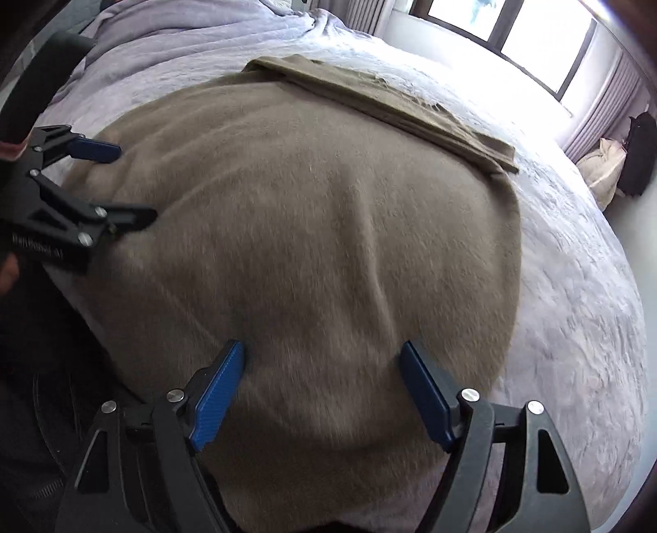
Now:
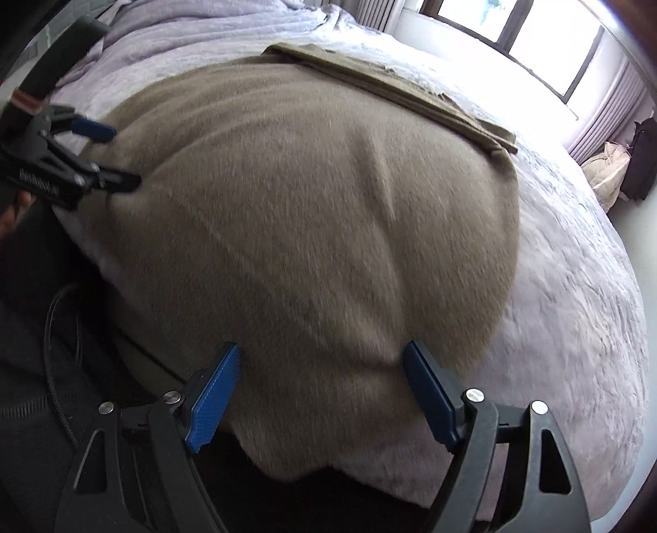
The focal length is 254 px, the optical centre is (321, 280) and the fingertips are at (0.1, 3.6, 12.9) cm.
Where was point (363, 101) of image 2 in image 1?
[351, 126]
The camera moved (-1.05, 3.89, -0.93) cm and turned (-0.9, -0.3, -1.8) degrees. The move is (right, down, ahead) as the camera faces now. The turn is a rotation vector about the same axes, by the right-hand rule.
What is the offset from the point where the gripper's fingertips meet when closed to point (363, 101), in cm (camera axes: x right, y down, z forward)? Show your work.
Same point in image 1: (351, 126)
Lens distortion: too large to triangulate
Depth ≈ 21.2 cm
Right of the camera ≈ 4.4 cm
Down from the camera ≈ -18.7 cm
Offset = (right, down, depth) - fingertips = (4.4, -18.7, 21.2) - (0.1, 3.6, 12.9) = (4.3, -22.3, 8.3) cm
Would closing now pinch that exact spot? no
